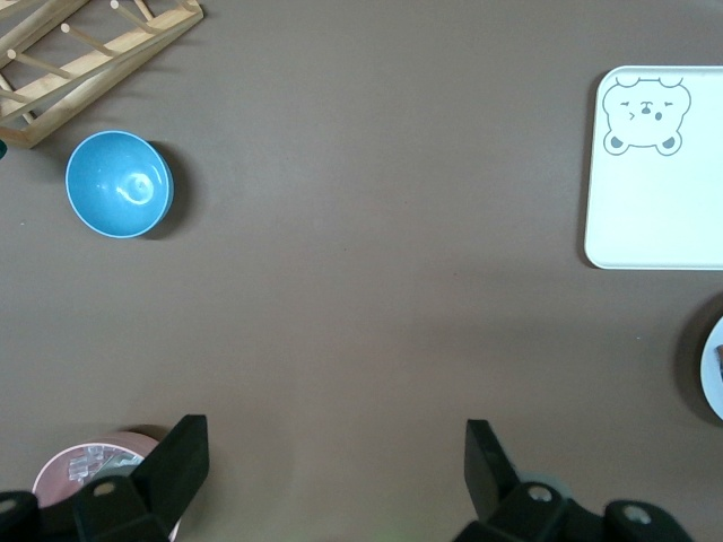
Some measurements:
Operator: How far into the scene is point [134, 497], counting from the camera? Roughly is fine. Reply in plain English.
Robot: I'd say 10 cm.
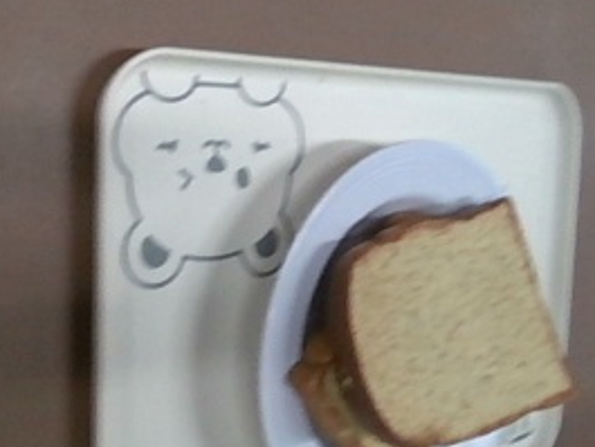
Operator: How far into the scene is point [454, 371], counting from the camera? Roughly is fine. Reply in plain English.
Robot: I'd say 44 cm.
